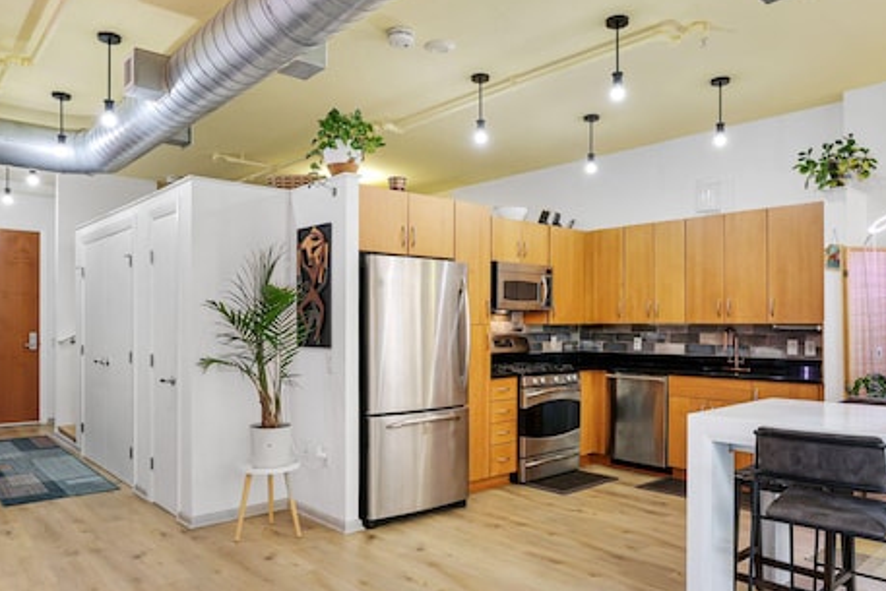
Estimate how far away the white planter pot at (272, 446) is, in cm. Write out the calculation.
Edge pixels: (272, 426), (272, 468)
Real size: about 25.8 cm
Size in the image = 468 - 426 = 42 px
Focal length: about 660 px
Distance = focal length * real size / size in the image = 660 * 25.8 / 42 = 405.4 cm
